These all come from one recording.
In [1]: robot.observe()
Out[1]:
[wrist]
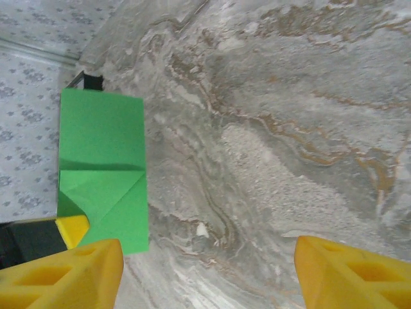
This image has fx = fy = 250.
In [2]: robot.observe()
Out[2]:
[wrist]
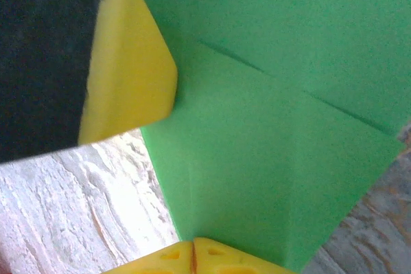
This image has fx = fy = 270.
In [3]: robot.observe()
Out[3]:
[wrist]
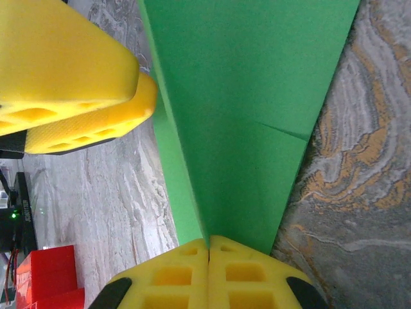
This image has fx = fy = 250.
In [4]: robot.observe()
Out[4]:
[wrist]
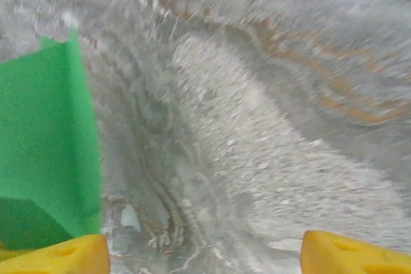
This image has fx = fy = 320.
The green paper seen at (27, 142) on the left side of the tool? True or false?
True

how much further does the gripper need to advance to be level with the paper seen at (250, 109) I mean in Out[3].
About 1.7 centimeters, forward only.

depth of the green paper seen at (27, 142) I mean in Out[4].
16.8 centimeters.

